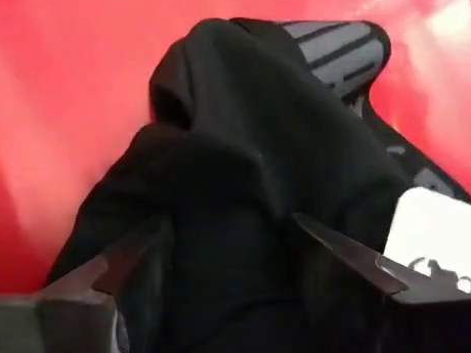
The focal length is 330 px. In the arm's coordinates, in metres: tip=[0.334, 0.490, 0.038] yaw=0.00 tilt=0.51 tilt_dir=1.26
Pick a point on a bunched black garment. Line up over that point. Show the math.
Bunched black garment: pixel (255, 169)
Where the gripper would land: (227, 230)
Gap right in the image ≈ 0.006 m
Gap up in the image ≈ 0.018 m
Image right, in the arm's axes = (cos(yaw), sin(yaw)) = (cos(0.00), sin(0.00)) = (1.000, 0.000)
Image up, in the arm's axes = (-sin(yaw), cos(yaw)) = (0.000, 1.000)
Move = gap right * image right + gap up * image up = 0.006 * (1.000, 0.000) + 0.018 * (0.000, 1.000) = (0.006, 0.018) m
Target = tip + move = (0.334, 0.490) + (0.006, 0.018) = (0.340, 0.508) m
Distance to move = sqrt(0.006^2 + 0.018^2) = 0.019 m
Lined up before the move (within 0.02 m)? 0.019 < 0.02, so yes
